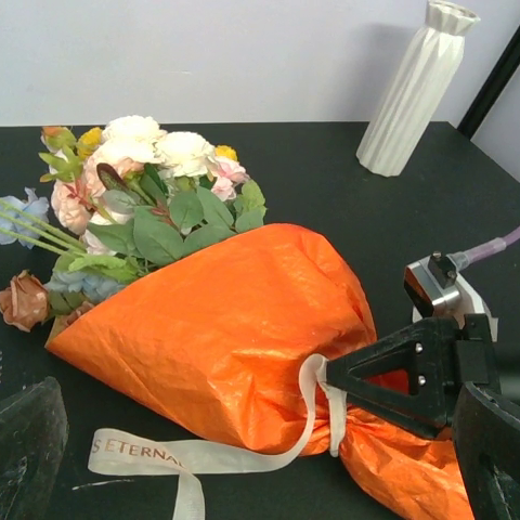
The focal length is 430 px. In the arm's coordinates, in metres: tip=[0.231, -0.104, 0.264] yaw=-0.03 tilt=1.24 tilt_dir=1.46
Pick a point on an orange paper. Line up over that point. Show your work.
Orange paper: at (207, 340)
Where the gripper would land: below the picture
Error right in the picture ≈ -0.002 m
Error up in the picture ≈ 0.136 m
Picture right, in the arm's axes = (cos(yaw), sin(yaw)) = (cos(-0.03), sin(-0.03)) = (1.000, -0.030)
Picture up, in the arm's axes = (-sin(yaw), cos(yaw)) = (0.030, 1.000)
Move = error right × picture right + error up × picture up = -0.002 × (1.000, -0.030) + 0.136 × (0.030, 1.000) = (0.002, 0.136) m
New position = tip + move = (0.231, -0.104) + (0.002, 0.136) = (0.233, 0.032) m
Distance to move = √(0.002² + 0.136²) = 0.136 m
Lined up before moving (within 0.02 m)? 0.136 ≥ 0.02, so no
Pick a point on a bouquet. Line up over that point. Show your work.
Bouquet: at (146, 195)
Where the gripper would land: below the picture
Error right in the picture ≈ -0.071 m
Error up in the picture ≈ 0.261 m
Picture right, in the arm's axes = (cos(yaw), sin(yaw)) = (cos(-0.03), sin(-0.03)) = (1.000, -0.030)
Picture up, in the arm's axes = (-sin(yaw), cos(yaw)) = (0.030, 1.000)
Move = error right × picture right + error up × picture up = -0.071 × (1.000, -0.030) + 0.261 × (0.030, 1.000) = (-0.063, 0.263) m
New position = tip + move = (0.231, -0.104) + (-0.063, 0.263) = (0.168, 0.159) m
Distance to move = √((-0.063)² + 0.263²) = 0.270 m
Lined up before moving (within 0.02 m)? 0.270 ≥ 0.02, so no
